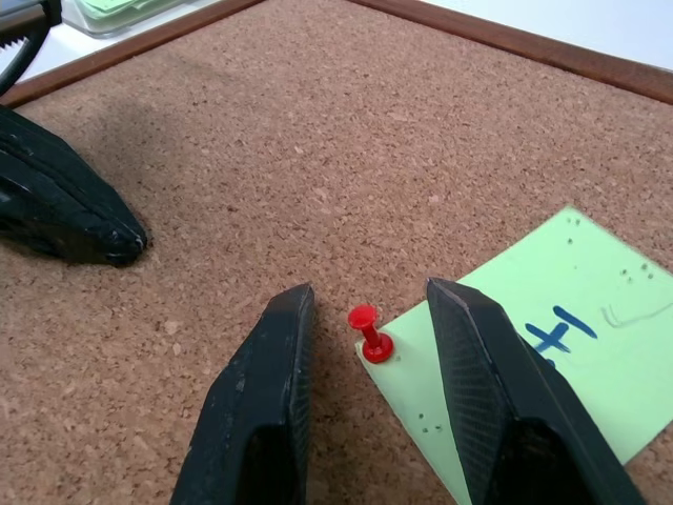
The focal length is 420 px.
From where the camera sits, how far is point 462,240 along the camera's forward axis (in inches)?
4.67

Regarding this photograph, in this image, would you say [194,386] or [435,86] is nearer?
[194,386]

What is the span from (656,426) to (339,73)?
165 millimetres

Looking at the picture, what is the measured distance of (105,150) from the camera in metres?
0.162

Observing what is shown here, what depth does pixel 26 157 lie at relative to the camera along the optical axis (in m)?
0.115

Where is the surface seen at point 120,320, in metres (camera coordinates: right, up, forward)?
(-0.057, -0.018, 0.111)

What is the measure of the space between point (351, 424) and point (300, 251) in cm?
5.0

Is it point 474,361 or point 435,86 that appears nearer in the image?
point 474,361

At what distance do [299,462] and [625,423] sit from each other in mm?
69

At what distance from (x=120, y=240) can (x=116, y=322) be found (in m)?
0.023

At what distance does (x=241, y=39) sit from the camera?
216mm

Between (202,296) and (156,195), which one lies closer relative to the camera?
(202,296)

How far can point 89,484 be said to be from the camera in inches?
3.39

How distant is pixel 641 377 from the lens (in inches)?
3.55

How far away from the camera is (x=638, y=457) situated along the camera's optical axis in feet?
0.265

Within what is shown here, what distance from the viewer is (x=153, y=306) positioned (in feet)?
0.370

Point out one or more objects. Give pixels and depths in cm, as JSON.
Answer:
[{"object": "green note", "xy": [547, 327], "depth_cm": 9.9}, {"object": "red pushpin", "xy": [368, 335], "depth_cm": 9.6}]

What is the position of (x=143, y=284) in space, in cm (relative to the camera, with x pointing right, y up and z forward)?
(-5.4, -0.9, 11.8)
